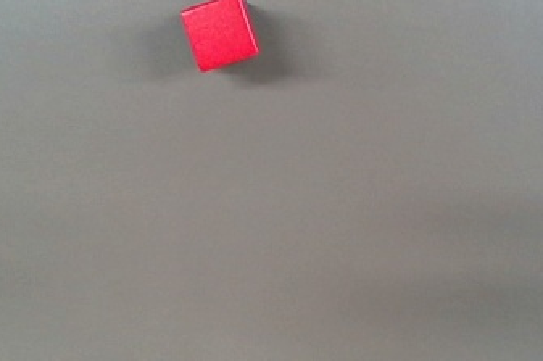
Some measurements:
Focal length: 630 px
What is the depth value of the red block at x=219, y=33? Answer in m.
0.488m
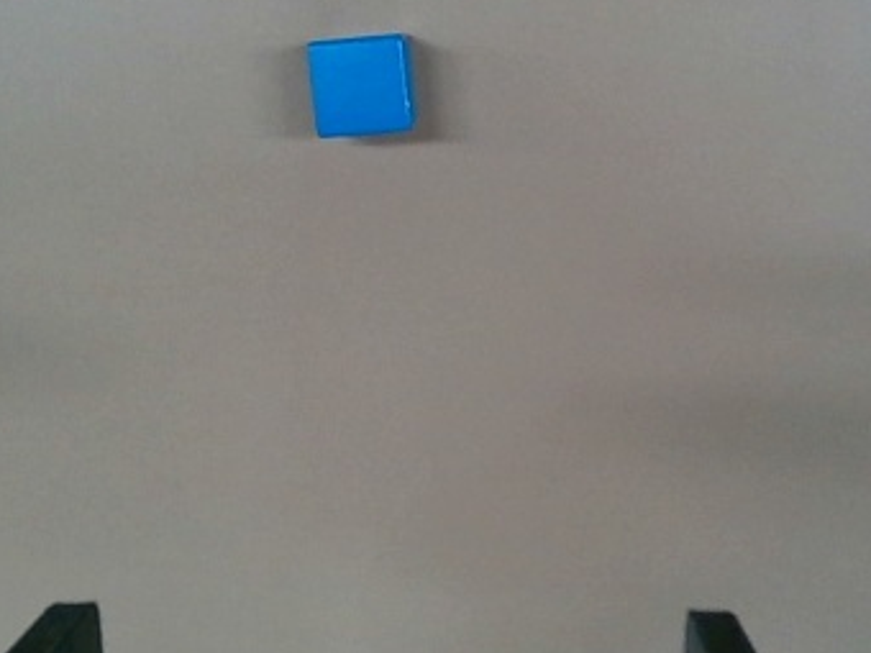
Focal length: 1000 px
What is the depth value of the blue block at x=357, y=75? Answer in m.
0.503m
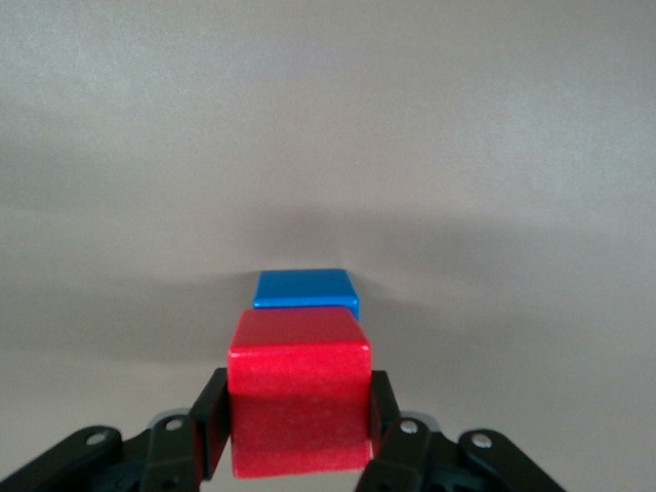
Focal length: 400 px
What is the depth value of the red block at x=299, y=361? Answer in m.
0.136m
